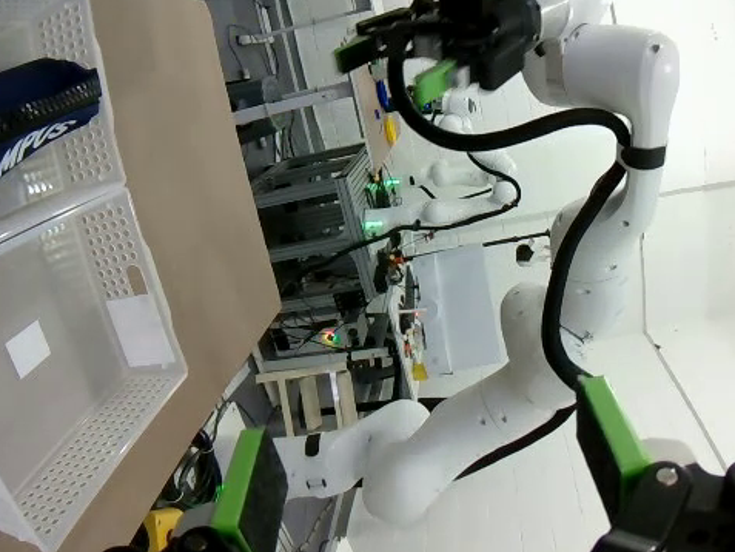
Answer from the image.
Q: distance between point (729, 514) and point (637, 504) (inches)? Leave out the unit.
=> 0.8
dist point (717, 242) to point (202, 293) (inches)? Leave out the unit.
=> 143.4
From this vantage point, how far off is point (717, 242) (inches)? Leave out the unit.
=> 129.7
